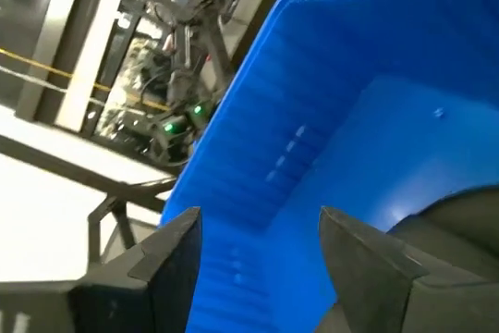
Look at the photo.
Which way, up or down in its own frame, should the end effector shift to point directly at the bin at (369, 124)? Down.
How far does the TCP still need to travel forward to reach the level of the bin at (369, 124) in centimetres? About 36.2 cm.
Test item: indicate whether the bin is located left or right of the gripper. Right.
